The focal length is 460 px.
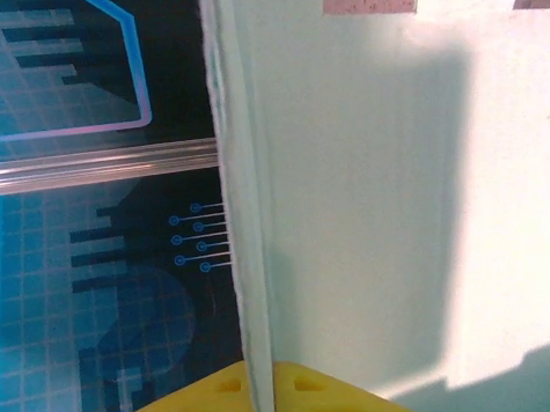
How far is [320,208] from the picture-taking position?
0.461ft

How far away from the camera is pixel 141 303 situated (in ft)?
2.30

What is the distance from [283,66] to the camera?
0.432ft

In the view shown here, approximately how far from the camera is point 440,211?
0.15m

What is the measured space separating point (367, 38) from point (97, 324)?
660 mm

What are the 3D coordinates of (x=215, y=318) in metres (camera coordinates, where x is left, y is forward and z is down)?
(0.093, 0.705, 0.177)

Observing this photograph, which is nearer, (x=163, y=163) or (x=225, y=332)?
(x=225, y=332)

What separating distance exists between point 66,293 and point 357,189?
66.9cm

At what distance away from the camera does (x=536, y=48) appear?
0.14 meters

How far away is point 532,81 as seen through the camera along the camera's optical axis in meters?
0.15

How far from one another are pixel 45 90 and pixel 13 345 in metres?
0.38

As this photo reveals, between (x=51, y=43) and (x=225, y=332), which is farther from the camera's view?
(x=225, y=332)

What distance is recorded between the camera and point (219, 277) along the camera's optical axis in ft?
2.42

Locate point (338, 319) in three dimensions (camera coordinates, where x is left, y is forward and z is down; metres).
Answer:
(-0.020, 0.145, 0.037)

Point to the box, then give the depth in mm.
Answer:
(415, 229), 148 mm

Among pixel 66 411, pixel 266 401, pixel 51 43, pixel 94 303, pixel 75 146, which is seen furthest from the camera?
pixel 75 146

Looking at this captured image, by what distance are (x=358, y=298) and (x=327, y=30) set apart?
3.26 inches

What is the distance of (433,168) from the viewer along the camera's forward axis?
147mm
